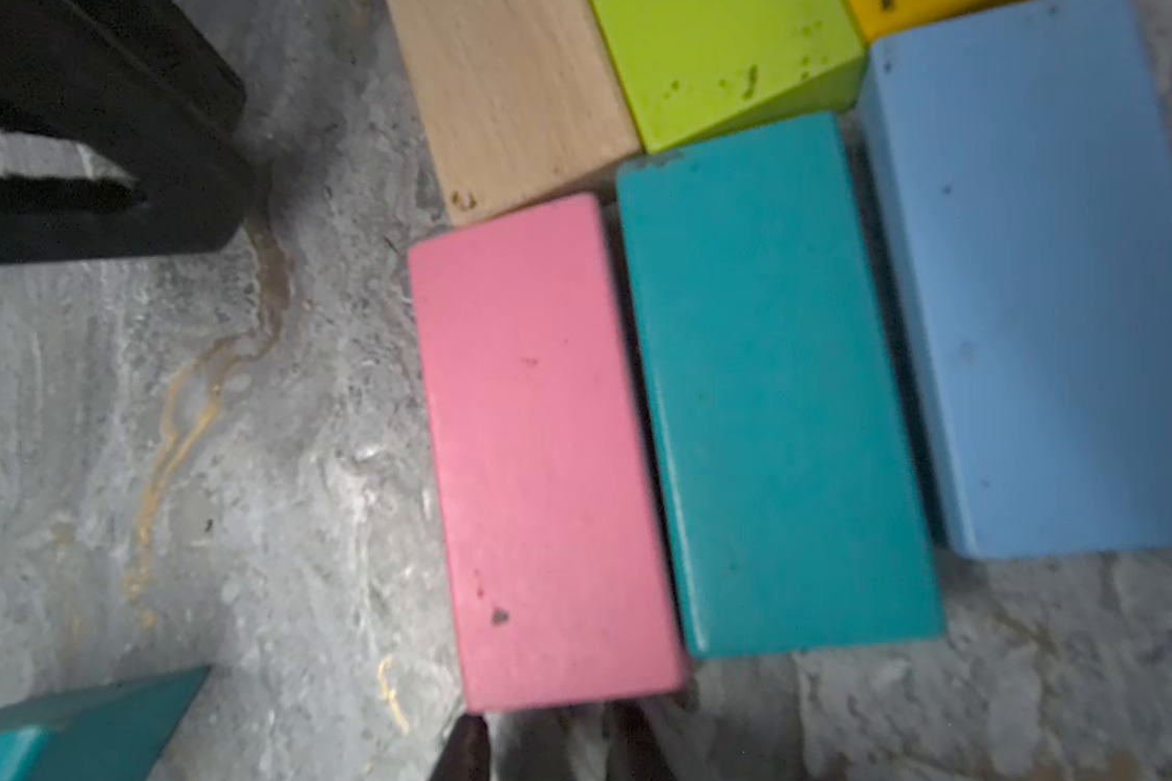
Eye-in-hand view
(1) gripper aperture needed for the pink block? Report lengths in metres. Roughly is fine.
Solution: 0.03
